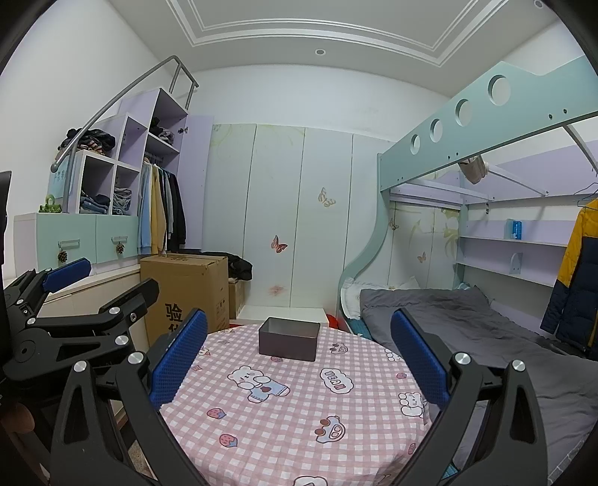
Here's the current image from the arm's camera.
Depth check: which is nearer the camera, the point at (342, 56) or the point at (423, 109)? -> point at (342, 56)
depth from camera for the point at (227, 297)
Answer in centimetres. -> 135
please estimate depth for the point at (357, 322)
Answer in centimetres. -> 140
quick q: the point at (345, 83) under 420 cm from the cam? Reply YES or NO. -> YES
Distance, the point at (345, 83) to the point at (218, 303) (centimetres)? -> 205
